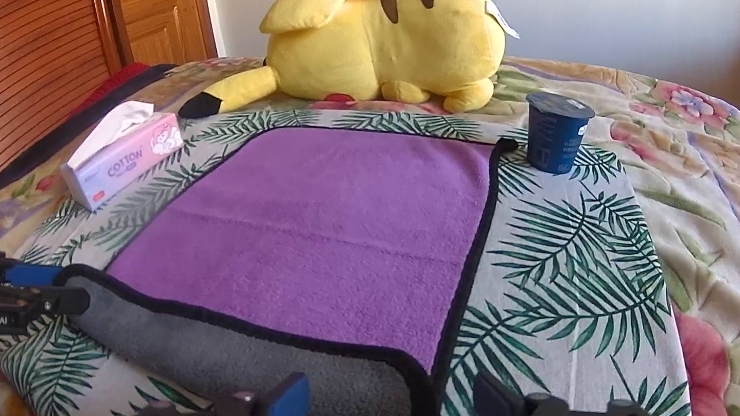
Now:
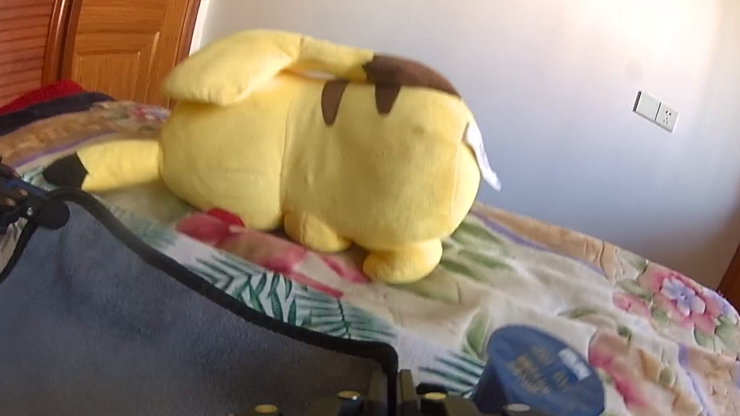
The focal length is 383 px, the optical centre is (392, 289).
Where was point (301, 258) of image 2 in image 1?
[403, 107]
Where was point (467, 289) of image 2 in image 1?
[517, 106]
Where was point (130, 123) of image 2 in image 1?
[209, 73]
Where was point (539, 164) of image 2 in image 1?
[558, 22]
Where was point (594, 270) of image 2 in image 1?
[611, 89]
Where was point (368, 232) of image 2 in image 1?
[442, 82]
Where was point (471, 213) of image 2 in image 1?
[506, 63]
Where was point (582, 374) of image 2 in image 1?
[581, 107]
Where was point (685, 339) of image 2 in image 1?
[694, 130]
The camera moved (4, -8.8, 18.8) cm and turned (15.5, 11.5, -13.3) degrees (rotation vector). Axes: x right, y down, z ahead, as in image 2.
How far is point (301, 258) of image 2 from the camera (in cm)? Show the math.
Match in image 1: (403, 107)
Lens distortion: too large to triangulate
Depth: about 35.5 cm
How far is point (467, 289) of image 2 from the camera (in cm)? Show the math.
Match in image 1: (517, 106)
Lens distortion: too large to triangulate
Depth: about 38.8 cm
